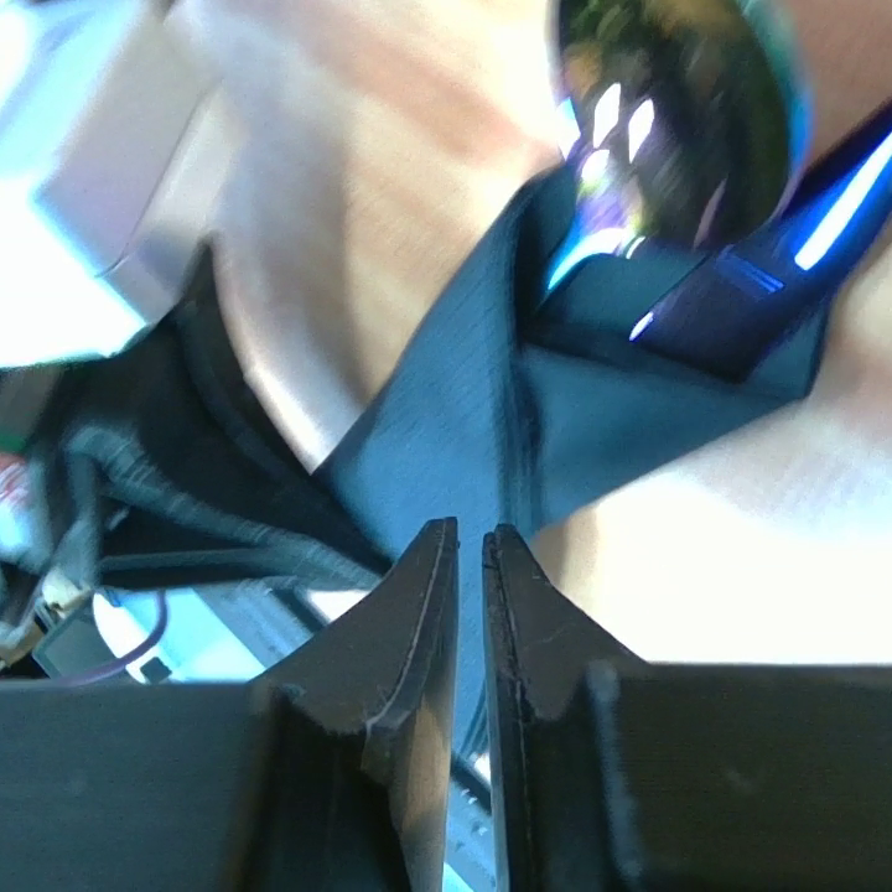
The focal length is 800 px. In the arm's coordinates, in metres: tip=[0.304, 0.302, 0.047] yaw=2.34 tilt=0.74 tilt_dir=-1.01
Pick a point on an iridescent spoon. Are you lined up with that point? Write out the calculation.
Iridescent spoon: at (686, 107)
Spot straight below the gripper: (538, 475)
Gap right in the picture ≈ 0.021 m
Gap up in the picture ≈ 0.078 m
Picture right, in the arm's axes = (cos(yaw), sin(yaw)) = (cos(2.34), sin(2.34)) = (-0.696, 0.718)
Picture up, in the arm's axes = (-sin(yaw), cos(yaw)) = (-0.718, -0.696)
Move = gap right × picture right + gap up × picture up = 0.021 × (-0.696, 0.718) + 0.078 × (-0.718, -0.696) = (-0.071, -0.039) m
Goal = tip + move = (0.304, 0.302) + (-0.071, -0.039) = (0.233, 0.263) m
Length of the move = √((-0.071)² + (-0.039)²) = 0.081 m
Lined up (within 0.02 m)? 0.081 ≥ 0.02, so no
